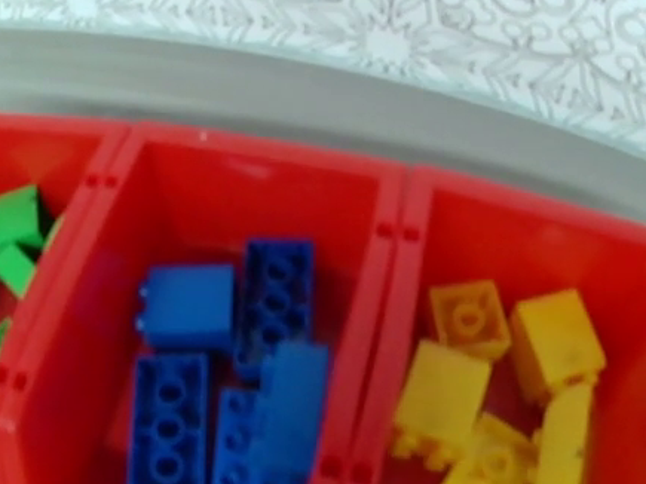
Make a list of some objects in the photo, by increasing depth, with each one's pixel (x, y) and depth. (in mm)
- yellow toy brick: [443, 395]; 242 mm
- yellow toy brick: [556, 346]; 249 mm
- blue toy brick: [184, 308]; 263 mm
- yellow toy brick: [470, 318]; 271 mm
- blue toy brick: [276, 306]; 277 mm

